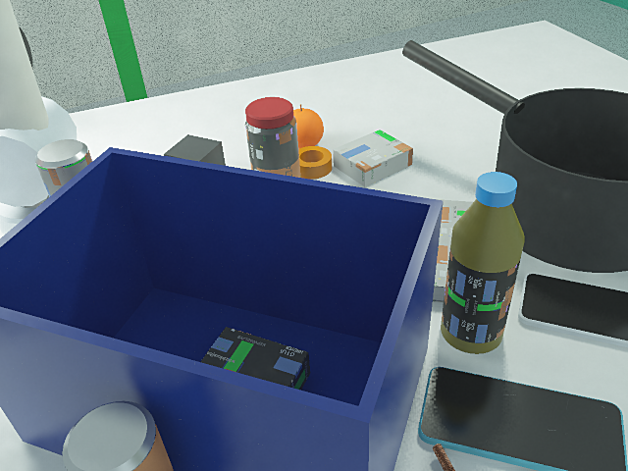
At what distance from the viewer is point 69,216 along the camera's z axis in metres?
0.485

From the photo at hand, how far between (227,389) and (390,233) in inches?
7.83

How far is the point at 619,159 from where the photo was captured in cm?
71.6

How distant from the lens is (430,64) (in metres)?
0.733

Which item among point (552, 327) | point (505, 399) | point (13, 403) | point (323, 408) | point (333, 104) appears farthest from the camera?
point (333, 104)

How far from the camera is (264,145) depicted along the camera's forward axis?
682mm

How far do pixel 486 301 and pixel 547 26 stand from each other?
87.2 centimetres

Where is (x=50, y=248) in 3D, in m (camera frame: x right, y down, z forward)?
(-0.212, 0.011, 0.472)

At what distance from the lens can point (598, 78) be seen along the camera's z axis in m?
0.969

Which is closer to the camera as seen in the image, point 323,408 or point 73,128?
point 323,408

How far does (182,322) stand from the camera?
0.586 m

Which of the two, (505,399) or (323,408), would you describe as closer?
(323,408)

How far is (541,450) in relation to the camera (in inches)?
17.85

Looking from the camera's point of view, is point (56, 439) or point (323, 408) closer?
point (323, 408)

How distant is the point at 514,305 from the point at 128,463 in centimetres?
40.1

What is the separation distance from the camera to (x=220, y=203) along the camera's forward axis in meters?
0.513

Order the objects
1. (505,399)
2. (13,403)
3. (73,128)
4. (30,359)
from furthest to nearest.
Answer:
(73,128) → (505,399) → (13,403) → (30,359)

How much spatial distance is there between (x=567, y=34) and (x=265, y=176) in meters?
0.892

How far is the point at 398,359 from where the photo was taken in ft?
1.188

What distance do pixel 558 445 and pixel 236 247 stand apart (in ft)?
1.030

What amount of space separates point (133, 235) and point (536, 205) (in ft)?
1.331

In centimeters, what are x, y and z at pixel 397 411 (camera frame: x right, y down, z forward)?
(5.8, 12.3, 40.9)

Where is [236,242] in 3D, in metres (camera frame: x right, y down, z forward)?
(-0.070, 0.007, 0.537)
